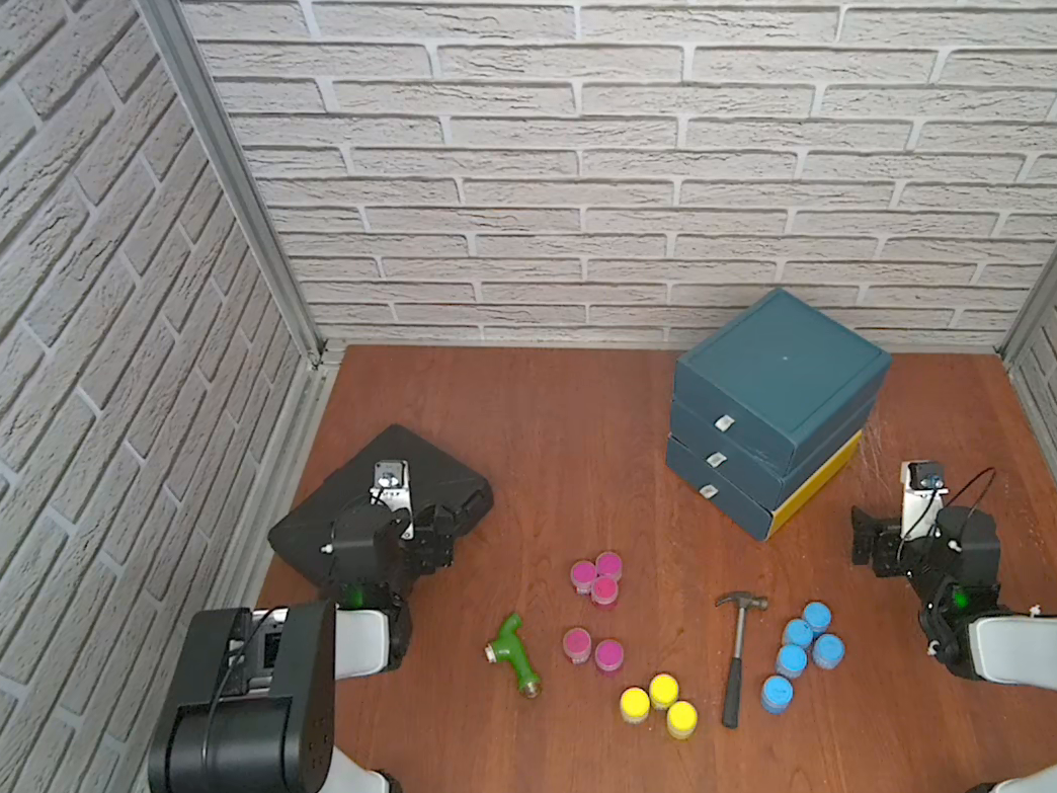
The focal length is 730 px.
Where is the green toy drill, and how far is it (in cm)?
(507, 647), 88.8 cm
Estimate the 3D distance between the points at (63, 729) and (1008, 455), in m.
1.215
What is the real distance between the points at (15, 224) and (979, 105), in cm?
106.6
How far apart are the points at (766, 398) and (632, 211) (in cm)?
38.2
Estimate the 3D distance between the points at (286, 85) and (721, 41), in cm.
54.8
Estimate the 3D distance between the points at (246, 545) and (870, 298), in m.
1.024
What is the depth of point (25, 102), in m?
0.661
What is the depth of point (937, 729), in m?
0.850
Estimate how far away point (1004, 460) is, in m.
1.094
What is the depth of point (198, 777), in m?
0.443
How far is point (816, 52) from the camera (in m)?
0.892
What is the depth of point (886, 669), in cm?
89.2
